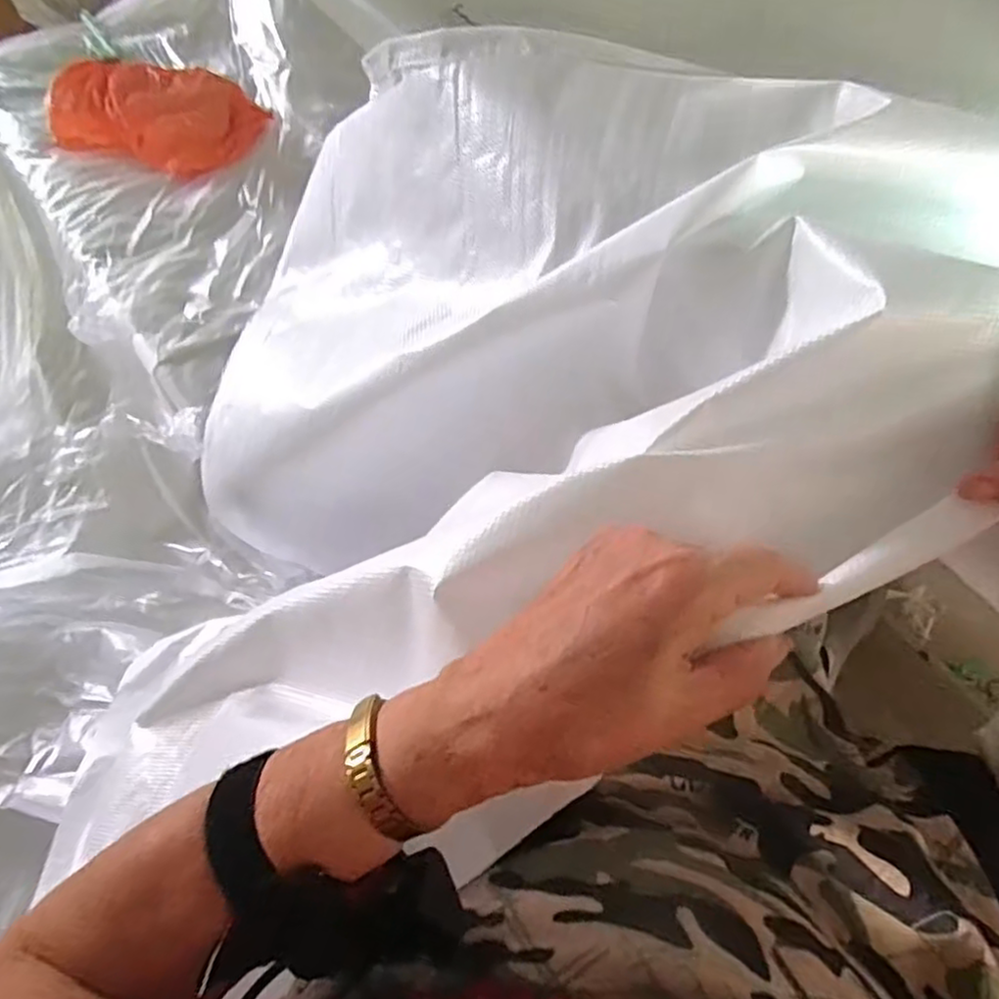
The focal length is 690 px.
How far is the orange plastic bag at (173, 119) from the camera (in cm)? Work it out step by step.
Opposite edges: (49, 88), (258, 140)
True size ≈ 26.2 cm
Size in the image = sqrt((258 - 49)^2 + (140 - 88)^2) = 215 px
Depth = focal length * true size / size in the image = 690 * 26.2 / 215 = 84.1 cm
